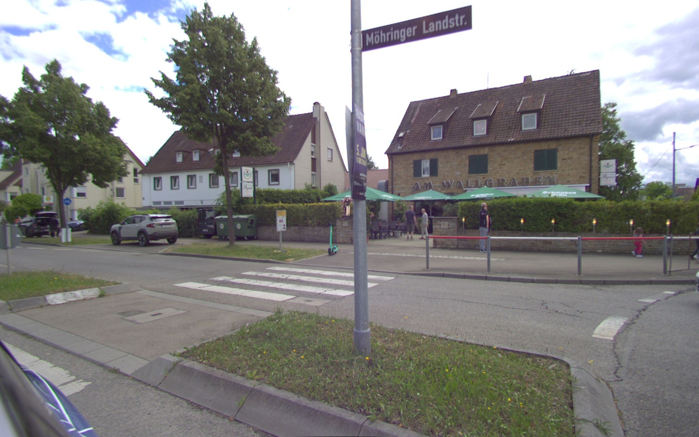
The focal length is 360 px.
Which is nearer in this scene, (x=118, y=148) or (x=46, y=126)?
(x=46, y=126)

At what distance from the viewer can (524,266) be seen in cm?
998

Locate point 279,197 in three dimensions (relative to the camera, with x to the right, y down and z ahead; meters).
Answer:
(-4.60, -1.37, 25.85)

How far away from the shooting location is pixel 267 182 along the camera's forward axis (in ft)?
112

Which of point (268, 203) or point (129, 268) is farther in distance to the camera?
point (268, 203)

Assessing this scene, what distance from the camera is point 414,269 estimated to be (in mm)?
9851

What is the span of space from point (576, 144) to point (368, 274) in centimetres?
2172

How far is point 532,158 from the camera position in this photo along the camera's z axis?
25562mm

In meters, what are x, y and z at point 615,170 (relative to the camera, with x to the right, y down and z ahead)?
(18.16, -3.02, 24.34)

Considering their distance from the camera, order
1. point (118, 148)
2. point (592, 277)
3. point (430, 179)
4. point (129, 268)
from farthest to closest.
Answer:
point (430, 179) > point (118, 148) > point (129, 268) > point (592, 277)

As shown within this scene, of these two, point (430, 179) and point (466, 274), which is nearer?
point (466, 274)

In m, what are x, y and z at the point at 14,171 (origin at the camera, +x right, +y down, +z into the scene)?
(-53.24, -7.13, 58.64)

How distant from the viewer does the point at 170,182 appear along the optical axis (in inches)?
1566

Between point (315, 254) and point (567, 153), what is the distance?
66.0 ft

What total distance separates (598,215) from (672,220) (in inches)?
81.7

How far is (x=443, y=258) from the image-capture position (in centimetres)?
1176

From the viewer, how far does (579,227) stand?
42.2 ft

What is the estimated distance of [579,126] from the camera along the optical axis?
24297mm

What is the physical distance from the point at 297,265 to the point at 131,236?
497 inches

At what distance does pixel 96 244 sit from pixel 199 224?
563 centimetres

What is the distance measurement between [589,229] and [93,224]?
34879 mm

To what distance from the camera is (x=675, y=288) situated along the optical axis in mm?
7433

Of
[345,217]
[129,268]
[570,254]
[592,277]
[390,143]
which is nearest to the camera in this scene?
[592,277]
